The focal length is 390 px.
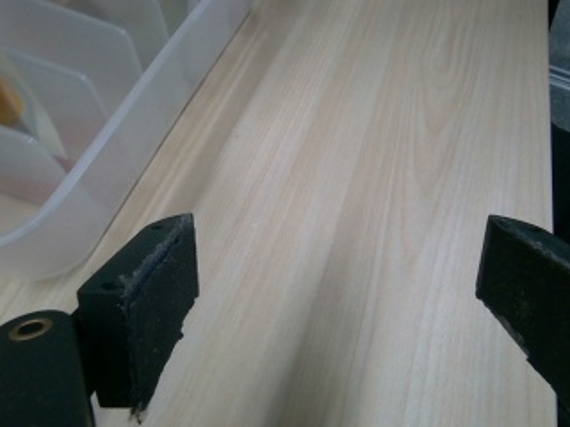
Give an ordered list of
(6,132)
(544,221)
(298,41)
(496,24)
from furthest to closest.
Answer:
(496,24)
(298,41)
(544,221)
(6,132)

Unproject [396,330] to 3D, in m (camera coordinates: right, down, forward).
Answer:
(0.047, 0.050, 0.162)

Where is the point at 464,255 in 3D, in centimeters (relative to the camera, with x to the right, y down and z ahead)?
(8.6, 2.0, 18.0)

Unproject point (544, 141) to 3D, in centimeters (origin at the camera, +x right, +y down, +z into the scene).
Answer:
(15.2, -4.2, 21.7)

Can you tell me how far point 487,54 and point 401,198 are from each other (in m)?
0.137

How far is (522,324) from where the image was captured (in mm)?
72

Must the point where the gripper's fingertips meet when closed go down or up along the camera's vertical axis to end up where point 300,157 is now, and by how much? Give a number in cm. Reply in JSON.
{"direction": "up", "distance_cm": 3.7}

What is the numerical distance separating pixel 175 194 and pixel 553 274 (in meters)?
0.157

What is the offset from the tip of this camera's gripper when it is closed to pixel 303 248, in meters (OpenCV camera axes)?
(-0.007, 0.008, 0.064)

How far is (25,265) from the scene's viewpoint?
0.135 metres

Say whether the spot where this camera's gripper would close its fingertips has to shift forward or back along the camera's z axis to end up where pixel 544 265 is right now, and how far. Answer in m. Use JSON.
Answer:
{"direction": "back", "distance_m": 0.048}

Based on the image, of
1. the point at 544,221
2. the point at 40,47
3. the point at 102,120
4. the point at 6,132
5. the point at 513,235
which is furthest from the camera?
the point at 544,221

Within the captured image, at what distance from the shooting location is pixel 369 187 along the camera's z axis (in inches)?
7.66

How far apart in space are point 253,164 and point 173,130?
0.152ft

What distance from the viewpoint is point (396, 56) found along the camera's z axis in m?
0.243

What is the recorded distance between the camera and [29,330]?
0.208ft

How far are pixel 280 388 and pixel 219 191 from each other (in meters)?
0.092

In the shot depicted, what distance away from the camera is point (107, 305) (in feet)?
0.205

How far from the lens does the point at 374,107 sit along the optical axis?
0.220 meters

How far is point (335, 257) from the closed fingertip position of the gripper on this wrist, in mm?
65

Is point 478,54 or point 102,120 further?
point 478,54

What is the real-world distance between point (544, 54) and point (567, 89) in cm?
127.3

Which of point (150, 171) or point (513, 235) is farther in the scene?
point (150, 171)

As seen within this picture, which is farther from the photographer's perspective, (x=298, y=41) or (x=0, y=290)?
(x=298, y=41)

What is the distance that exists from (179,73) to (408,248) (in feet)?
0.437

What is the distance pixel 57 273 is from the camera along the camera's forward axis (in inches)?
6.00

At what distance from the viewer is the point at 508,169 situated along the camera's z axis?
8.11 inches
